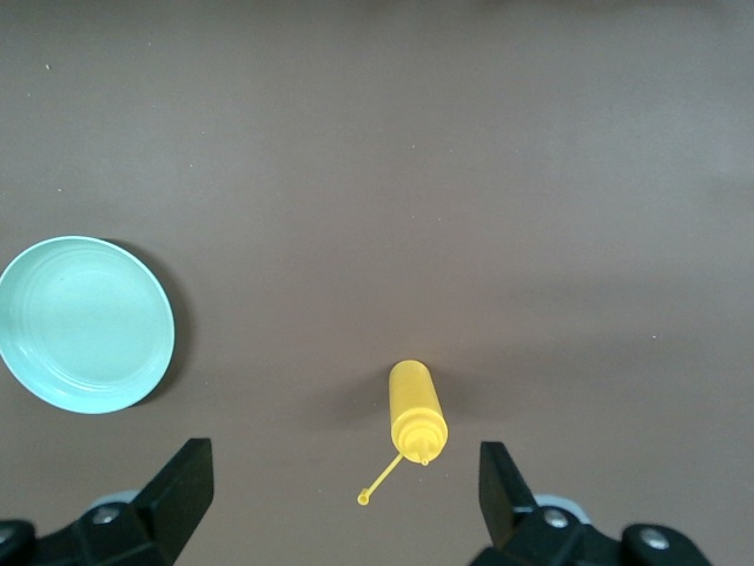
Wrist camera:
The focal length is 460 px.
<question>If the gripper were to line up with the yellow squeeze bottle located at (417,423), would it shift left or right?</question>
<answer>Right.</answer>
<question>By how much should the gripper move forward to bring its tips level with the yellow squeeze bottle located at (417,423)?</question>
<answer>That'd be 208 mm.</answer>
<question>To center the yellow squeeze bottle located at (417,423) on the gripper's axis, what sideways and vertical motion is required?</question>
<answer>Move the gripper 44 mm to the right and 81 mm down.</answer>
